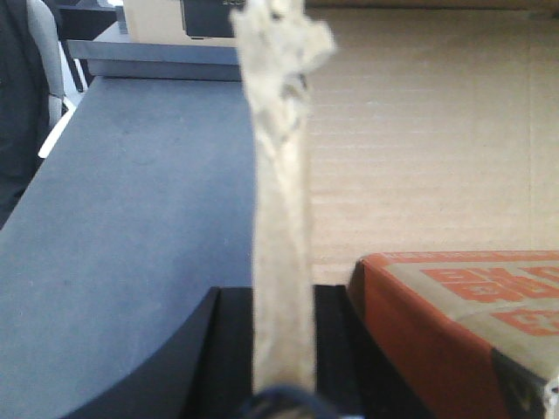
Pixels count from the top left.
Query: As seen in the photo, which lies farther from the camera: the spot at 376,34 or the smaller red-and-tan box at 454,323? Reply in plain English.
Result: Of the spot at 376,34 and the smaller red-and-tan box at 454,323, the more remote from the camera is the spot at 376,34.
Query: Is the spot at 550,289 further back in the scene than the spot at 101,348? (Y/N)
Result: N
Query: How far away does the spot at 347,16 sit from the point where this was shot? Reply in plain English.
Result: The distance between the camera and the spot at 347,16 comes out to 25.5 centimeters.
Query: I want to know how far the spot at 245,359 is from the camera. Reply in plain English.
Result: The spot at 245,359 is at a depth of 7.9 centimeters.
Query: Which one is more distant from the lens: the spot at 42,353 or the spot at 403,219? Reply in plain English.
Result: Between the spot at 42,353 and the spot at 403,219, the greater distance from the camera belongs to the spot at 42,353.
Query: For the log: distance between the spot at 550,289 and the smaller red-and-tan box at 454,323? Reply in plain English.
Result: The segment joining the spot at 550,289 and the smaller red-and-tan box at 454,323 has a length of 6.9 centimeters.
